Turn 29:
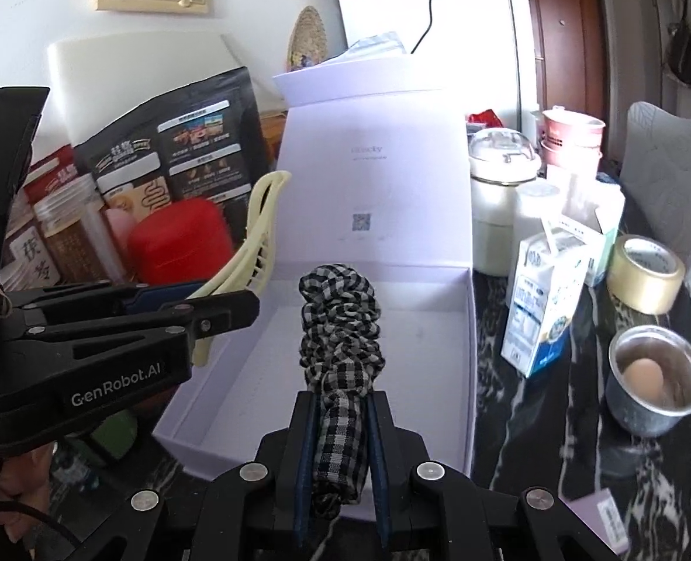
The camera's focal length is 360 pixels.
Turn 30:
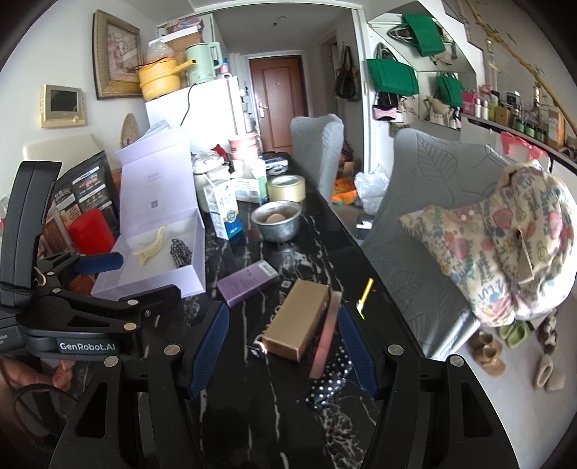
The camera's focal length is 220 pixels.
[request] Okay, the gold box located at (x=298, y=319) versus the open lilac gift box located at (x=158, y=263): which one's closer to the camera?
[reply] The gold box
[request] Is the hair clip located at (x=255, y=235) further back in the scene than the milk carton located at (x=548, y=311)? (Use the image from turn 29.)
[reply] No
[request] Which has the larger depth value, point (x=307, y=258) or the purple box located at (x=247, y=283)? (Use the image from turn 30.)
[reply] Point (x=307, y=258)
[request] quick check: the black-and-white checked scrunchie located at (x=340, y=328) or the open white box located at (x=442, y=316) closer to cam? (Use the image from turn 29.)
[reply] The black-and-white checked scrunchie
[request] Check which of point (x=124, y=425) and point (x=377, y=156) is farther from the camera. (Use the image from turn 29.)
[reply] Point (x=377, y=156)
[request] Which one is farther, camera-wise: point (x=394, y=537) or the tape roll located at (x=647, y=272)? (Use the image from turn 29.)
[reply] The tape roll located at (x=647, y=272)
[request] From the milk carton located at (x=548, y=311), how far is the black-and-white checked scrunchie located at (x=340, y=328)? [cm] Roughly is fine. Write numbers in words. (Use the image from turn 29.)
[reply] Nineteen centimetres
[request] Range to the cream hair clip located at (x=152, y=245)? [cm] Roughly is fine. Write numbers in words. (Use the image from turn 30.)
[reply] Forty-five centimetres
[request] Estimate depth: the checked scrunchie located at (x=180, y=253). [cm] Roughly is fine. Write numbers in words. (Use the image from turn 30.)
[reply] Forty-one centimetres
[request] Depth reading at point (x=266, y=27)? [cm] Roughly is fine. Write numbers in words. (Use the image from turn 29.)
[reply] Sixty-six centimetres
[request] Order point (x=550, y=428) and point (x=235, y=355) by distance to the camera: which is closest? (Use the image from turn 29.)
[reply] Point (x=550, y=428)
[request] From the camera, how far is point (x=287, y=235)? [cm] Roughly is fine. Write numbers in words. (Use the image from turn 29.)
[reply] Thirty-nine centimetres
